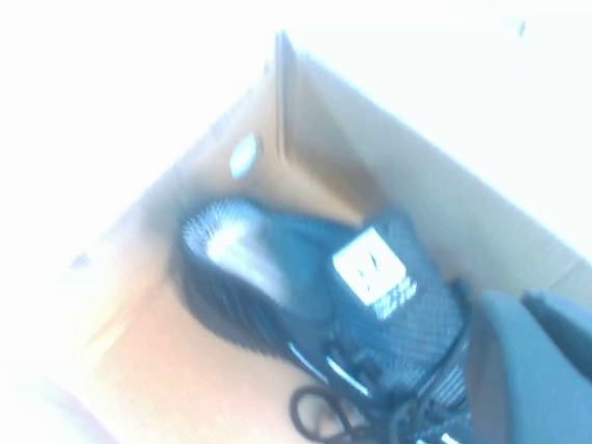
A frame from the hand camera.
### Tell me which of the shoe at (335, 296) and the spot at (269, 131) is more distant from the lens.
the spot at (269, 131)

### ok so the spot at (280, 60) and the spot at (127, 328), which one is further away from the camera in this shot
the spot at (127, 328)

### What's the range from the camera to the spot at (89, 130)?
45 centimeters

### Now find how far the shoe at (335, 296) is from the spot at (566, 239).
11 centimeters

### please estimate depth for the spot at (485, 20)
44 centimeters

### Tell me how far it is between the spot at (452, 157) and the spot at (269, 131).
13 centimeters

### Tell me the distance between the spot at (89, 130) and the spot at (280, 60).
18 centimeters

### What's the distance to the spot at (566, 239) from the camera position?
30 centimeters

